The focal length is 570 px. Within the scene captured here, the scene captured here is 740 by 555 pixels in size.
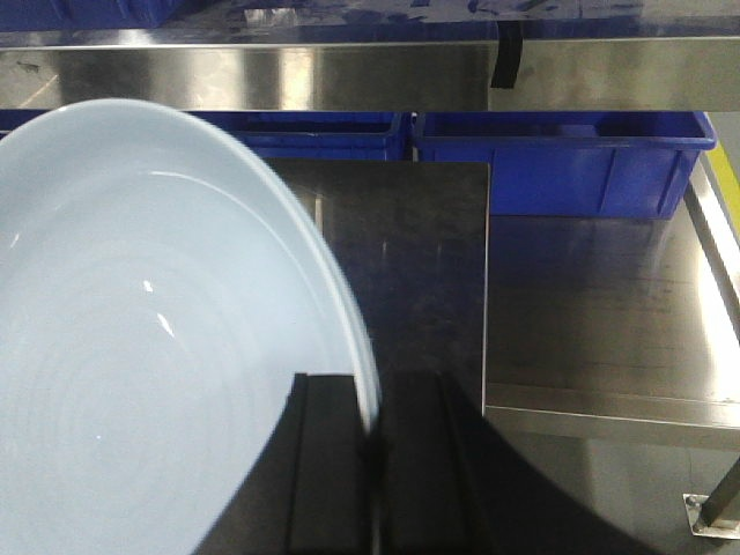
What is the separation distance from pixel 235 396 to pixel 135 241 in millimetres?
64

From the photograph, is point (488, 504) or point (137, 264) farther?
point (137, 264)

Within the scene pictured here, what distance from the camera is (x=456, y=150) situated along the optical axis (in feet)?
3.324

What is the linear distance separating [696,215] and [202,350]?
41.65 inches

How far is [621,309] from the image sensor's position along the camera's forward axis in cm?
90.9

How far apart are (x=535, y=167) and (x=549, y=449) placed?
560 mm

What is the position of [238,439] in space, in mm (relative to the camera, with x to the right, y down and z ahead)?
(-38, 53, 166)

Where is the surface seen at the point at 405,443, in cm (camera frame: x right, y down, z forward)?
(0.5, 3.0, 9.1)

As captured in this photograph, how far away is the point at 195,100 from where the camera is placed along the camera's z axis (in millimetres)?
506

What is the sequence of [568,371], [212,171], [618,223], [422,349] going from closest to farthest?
[212,171]
[422,349]
[568,371]
[618,223]

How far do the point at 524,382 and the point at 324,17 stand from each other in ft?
1.832

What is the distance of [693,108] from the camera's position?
44.7 cm

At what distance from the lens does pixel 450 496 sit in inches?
3.19

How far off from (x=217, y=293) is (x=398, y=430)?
107 mm

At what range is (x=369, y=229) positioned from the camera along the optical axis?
453 millimetres

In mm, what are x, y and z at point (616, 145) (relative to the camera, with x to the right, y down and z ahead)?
(401, -180, 956)

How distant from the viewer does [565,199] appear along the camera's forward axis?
1.055m

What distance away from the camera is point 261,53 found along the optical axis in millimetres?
467

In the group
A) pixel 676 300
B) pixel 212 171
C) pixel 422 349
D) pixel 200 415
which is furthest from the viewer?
pixel 676 300

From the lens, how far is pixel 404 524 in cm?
7.6

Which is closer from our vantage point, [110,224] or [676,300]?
[110,224]

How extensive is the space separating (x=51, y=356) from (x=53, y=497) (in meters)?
0.045

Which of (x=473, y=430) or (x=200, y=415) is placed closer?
(x=473, y=430)
